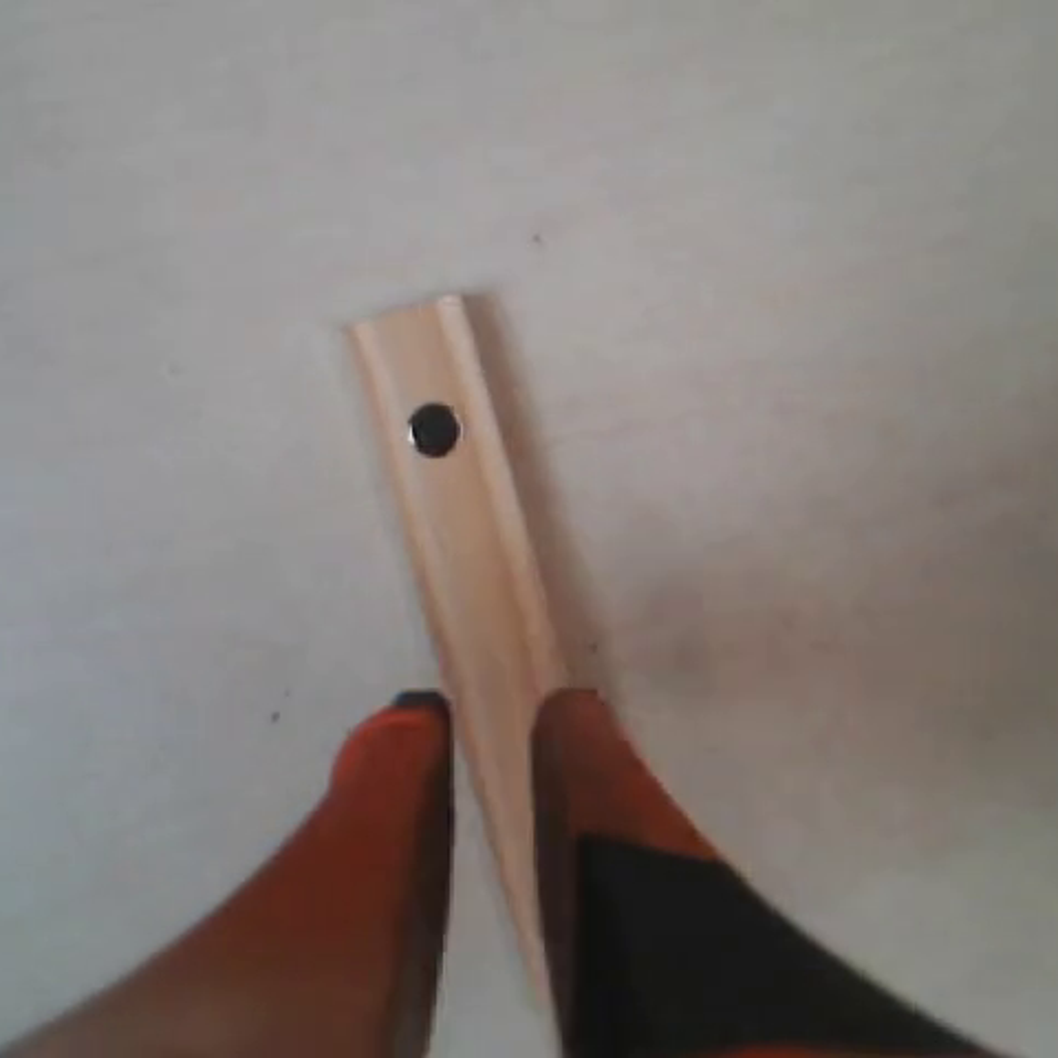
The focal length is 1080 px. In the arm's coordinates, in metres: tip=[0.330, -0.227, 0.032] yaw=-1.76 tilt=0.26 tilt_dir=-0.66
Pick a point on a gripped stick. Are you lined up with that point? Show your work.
Gripped stick: pixel (426, 384)
Going straight down, the gripper lands at: (476, 688)
Gap right in the picture: about -0.006 m
Gap up in the picture: about 0.041 m
Picture right, in the arm's axes = (cos(yaw), sin(yaw)) = (cos(-1.76), sin(-1.76)) = (-0.188, -0.982)
Picture up, in the arm's axes = (-sin(yaw), cos(yaw)) = (0.982, -0.188)
Move = gap right * picture right + gap up * picture up = -0.006 * (-0.188, -0.982) + 0.041 * (0.982, -0.188) = (0.041, -0.002) m
New position = tip + move = (0.330, -0.227) + (0.041, -0.002) = (0.371, -0.229) m
Length of the move = sqrt(0.041^2 + (-0.002)^2) = 0.041 m
Lined up (within 0.02 m)? 0.041 >= 0.02, so no
